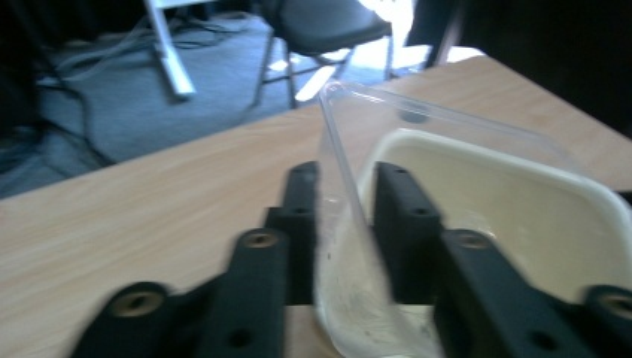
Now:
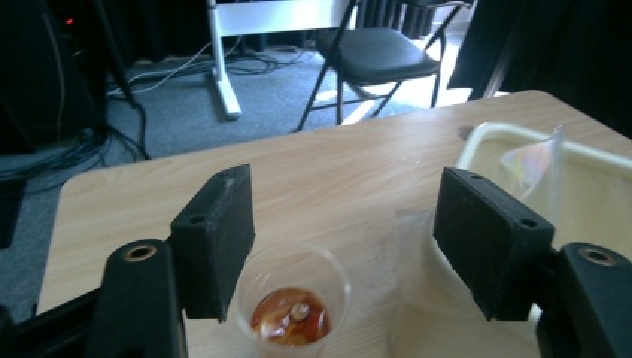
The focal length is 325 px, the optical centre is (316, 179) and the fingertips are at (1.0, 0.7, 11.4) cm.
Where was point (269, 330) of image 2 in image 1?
out of view
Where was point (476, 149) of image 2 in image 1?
[384, 156]
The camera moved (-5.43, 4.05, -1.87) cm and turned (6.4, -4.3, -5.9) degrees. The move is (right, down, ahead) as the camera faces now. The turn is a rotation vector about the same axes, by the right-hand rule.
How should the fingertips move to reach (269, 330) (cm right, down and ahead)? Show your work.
Match in image 1: out of view, so can't triangulate
Estimated depth: about 22.2 cm
Right of the camera = (x - centre x) * depth / focal length = (269 - 316) * 22.2 / 325 = -3.2 cm
Down from the camera = (y - centre y) * depth / focal length = (330 - 179) * 22.2 / 325 = 10.3 cm
Offset = (right, down, depth) - fingertips = (-3.2, 10.3, 22.2) - (1.0, 0.7, 11.4) = (-4.2, 9.6, 10.8) cm
Is that point where the fingertips would close? no
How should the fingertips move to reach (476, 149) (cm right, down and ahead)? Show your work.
Match in image 1: (384, 156)
Lens distortion: small
With the camera's turn undone = (384, 156) rotated by (-6.4, 4.3, 5.9) degrees = (410, 201)
Shift in x = 410 - 476 = -66 px
Pixels from centre = 410 - 316 = 94 px
Depth = (focal length * move right - pixels from centre * move ahead) / shift = (325 * (-5.43) - 94 * (-1.87)) / (-66) = (-1764.75 - (-175.78)) / (-66) = -1588.97 / (-66) = 24.1 cm
Right of the camera = (x - centre x) * depth / focal length = (476 - 316) * 24.1 / 325 = 11.9 cm
Down from the camera = (y - centre y) * depth / focal length = (149 - 179) * 24.1 / 325 = -2.2 cm
Offset = (right, down, depth) - fingertips = (11.9, -2.2, 24.1) - (1.0, 0.7, 11.4) = (10.9, -2.9, 12.7) cm
Is that point where the fingertips would close? no
